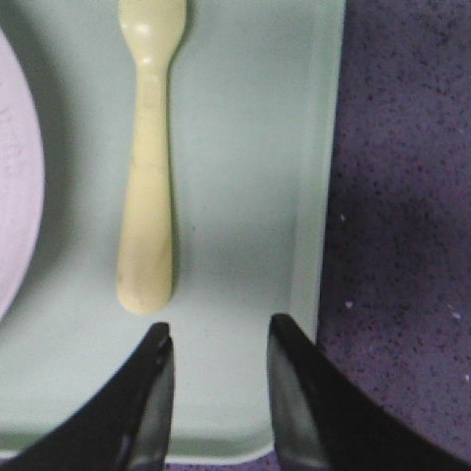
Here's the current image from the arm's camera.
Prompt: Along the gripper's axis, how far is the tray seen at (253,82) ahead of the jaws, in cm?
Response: 11.5 centimetres.

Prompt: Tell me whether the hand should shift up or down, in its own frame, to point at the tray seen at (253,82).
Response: Up.

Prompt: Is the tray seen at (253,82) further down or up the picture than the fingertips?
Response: Up.

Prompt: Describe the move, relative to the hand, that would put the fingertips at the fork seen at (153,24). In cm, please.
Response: Left 3.0 centimetres / up 7.8 centimetres / forward 11.3 centimetres.

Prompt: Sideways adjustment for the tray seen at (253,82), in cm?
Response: Right 1.1 centimetres.

